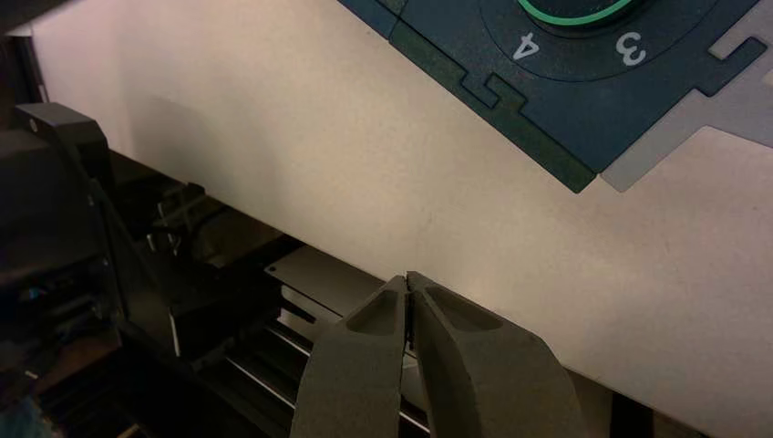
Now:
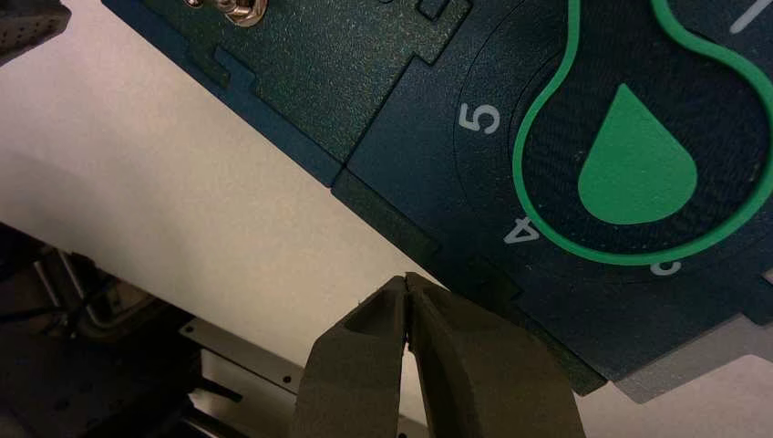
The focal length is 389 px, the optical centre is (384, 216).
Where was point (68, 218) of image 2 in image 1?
[188, 151]
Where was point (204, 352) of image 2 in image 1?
[284, 288]
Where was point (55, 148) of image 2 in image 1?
[183, 89]
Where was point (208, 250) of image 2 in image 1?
[296, 165]
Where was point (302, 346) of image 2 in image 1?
[371, 251]
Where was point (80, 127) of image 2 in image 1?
[204, 67]
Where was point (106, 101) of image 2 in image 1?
[225, 41]
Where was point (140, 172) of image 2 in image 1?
[247, 100]
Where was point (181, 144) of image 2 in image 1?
[281, 70]
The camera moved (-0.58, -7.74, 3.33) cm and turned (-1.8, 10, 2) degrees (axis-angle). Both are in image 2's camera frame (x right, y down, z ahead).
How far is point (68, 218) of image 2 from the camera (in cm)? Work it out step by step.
Match in image 1: (188, 151)
Lens distortion: small
Corrected for the turn = (188, 151) rotated by (1.8, -10, -2) degrees = (89, 139)
Parallax in y = 139 - 218 = -79 px
Pixels from centre = 139 - 216 = -77 px
Depth = (focal length * move down - pixels from centre * move ahead) / parallax = (389 * (-7.74) - (-77) * 3.33) / (-79) = (-3010.86 - (-256.41)) / (-79) = -2754.45 / (-79) = 34.9 cm
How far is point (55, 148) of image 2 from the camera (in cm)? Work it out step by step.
Match in image 1: (183, 89)
Lens distortion: small
Corrected for the turn = (183, 89) rotated by (1.8, -10, -2) degrees = (79, 69)
Parallax in y = 69 - 148 = -79 px
Pixels from centre = 69 - 216 = -147 px
Depth = (focal length * move down - pixels from centre * move ahead) / parallax = (389 * (-7.74) - (-147) * 3.33) / (-79) = (-3010.86 - (-489.51)) / (-79) = -2521.35 / (-79) = 31.9 cm
